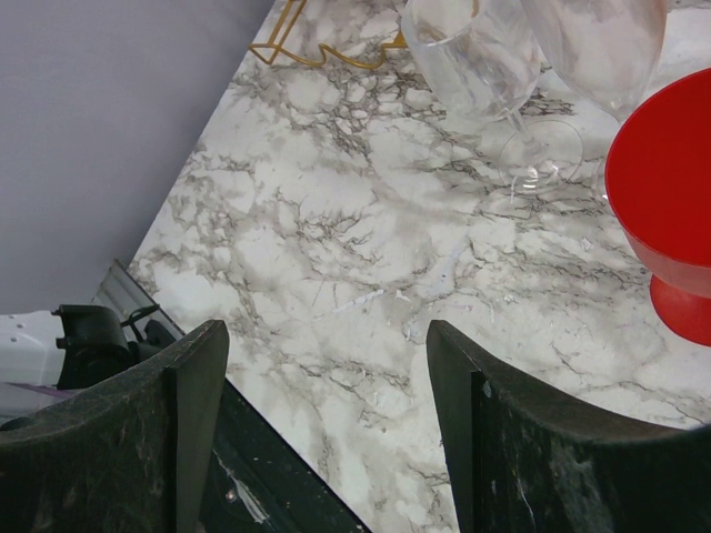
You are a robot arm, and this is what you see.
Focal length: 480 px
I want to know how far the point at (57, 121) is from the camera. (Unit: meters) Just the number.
0.660
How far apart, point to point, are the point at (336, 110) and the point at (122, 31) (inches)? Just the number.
13.9
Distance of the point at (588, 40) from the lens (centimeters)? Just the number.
21.7
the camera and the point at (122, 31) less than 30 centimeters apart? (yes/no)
No
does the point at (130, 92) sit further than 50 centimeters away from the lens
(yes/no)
Yes
